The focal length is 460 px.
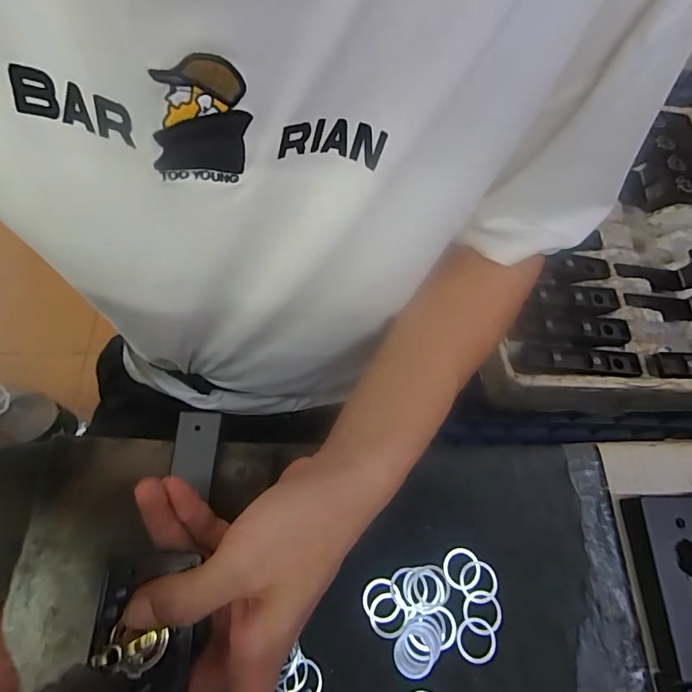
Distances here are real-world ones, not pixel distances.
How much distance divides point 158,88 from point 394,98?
97 mm

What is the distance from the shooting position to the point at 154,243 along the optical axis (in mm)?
251

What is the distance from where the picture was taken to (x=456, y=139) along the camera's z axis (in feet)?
0.725

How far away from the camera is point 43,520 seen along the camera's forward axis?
0.952ft

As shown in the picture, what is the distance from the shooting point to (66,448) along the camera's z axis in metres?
0.313

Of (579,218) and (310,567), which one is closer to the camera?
(310,567)

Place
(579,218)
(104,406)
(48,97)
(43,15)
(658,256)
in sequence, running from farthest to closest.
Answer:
(658,256) → (104,406) → (579,218) → (48,97) → (43,15)

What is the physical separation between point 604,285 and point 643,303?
6.0 cm

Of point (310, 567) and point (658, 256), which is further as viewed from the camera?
point (658, 256)

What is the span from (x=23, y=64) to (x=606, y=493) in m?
0.418

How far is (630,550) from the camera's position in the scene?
1.066 ft

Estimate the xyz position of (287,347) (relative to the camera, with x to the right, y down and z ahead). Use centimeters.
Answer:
(-4.7, 0.2, 37.3)

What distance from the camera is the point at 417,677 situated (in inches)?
11.29

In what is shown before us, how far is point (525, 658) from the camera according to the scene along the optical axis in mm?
295

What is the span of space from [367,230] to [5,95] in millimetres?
171

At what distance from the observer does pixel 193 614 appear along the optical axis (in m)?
0.207

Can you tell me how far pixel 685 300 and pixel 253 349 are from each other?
1.980ft

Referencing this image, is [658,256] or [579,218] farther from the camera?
[658,256]

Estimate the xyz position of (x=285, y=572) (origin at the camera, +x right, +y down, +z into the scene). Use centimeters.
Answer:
(-2.7, 10.2, 20.7)

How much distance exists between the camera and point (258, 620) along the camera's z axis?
0.674 ft

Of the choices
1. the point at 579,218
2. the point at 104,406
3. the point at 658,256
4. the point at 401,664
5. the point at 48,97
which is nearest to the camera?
the point at 48,97

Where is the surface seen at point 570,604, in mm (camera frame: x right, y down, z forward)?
(152, 175, 311)

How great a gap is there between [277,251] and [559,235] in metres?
0.204
